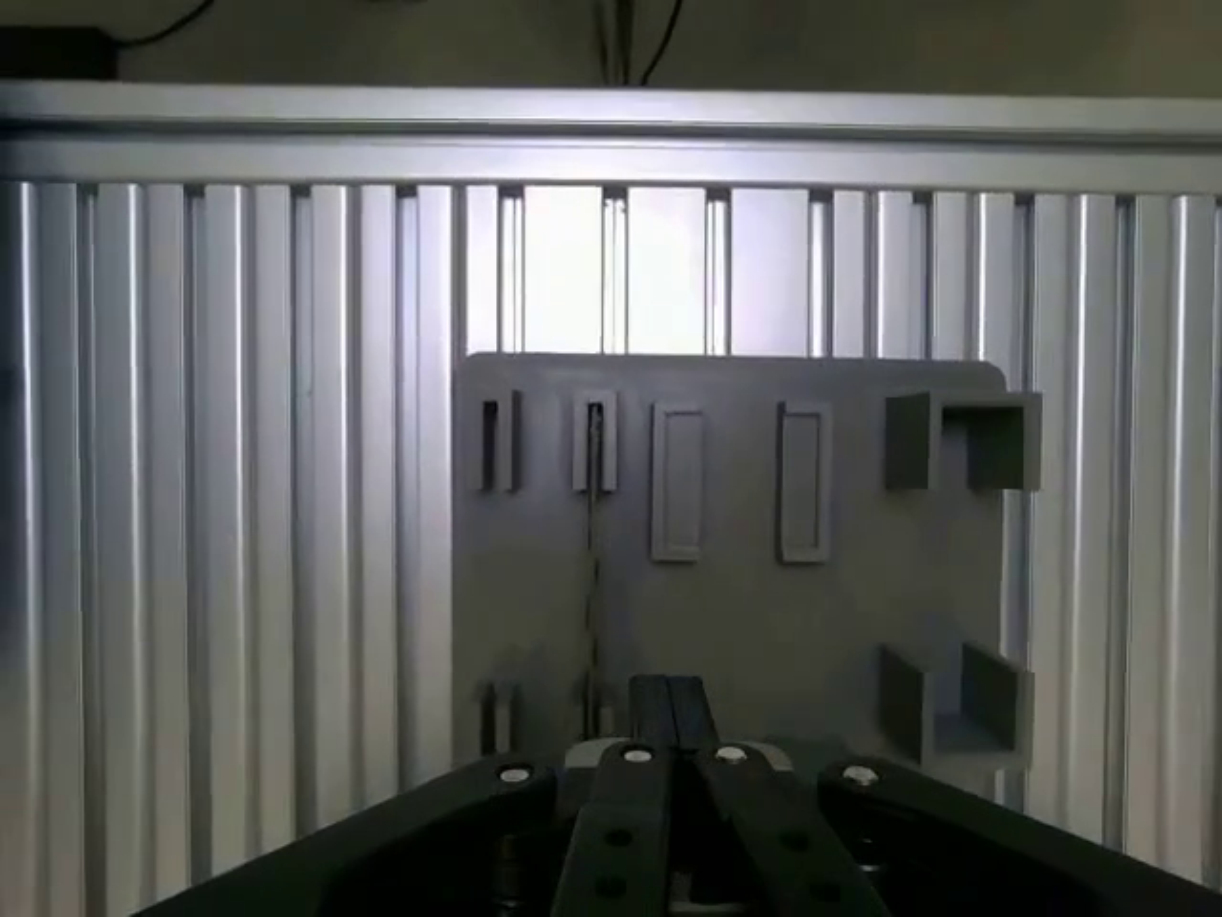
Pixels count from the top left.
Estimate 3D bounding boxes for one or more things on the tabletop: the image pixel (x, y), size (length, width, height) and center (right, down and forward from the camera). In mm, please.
- gray plastic fixture board: [816, 543], [205, 146, 45], [45, 36, 267] mm

